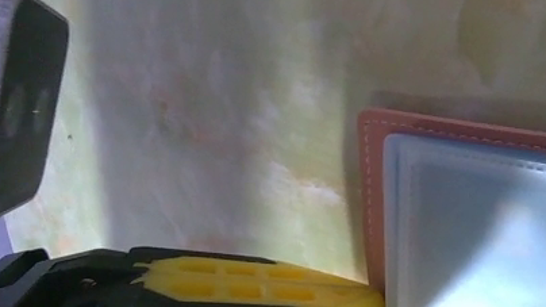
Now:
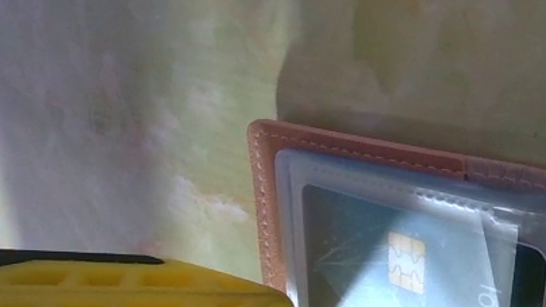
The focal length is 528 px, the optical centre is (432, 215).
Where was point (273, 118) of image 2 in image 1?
[378, 107]
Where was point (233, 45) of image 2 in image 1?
[339, 42]
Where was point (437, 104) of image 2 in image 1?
[534, 94]
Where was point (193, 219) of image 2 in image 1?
[286, 202]
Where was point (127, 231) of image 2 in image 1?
[218, 215]
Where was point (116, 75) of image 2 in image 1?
[222, 70]
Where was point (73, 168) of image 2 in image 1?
[170, 156]
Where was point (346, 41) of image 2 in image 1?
[451, 38]
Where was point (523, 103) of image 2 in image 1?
out of view
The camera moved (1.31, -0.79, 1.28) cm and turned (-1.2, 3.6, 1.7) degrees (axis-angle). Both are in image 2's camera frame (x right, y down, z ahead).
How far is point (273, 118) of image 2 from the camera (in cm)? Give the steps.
In image 1: (378, 107)
Lens distortion: small
With the camera's turn undone = (378, 107) rotated by (1.2, -3.6, -1.7) degrees = (340, 97)
Parallax in x = 340 - 273 = 67 px
Pixels from centre = 340 - 432 = -92 px
Depth = (focal length * move right - pixels from centre * move ahead) / parallax = (528 * 1.31 - (-92) * 1.28) / 67 = (691.68 - (-117.76)) / 67 = 809.44 / 67 = 12.1 cm
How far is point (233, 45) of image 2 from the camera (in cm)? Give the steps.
In image 1: (339, 42)
Lens distortion: small
With the camera's turn undone = (339, 42) rotated by (1.2, -3.6, -1.7) degrees = (298, 31)
Parallax in x = 298 - 233 = 65 px
Pixels from centre = 298 - 432 = -134 px
Depth = (focal length * move right - pixels from centre * move ahead) / parallax = (528 * 1.31 - (-134) * 1.28) / 65 = (691.68 - (-171.52)) / 65 = 863.2 / 65 = 13.3 cm
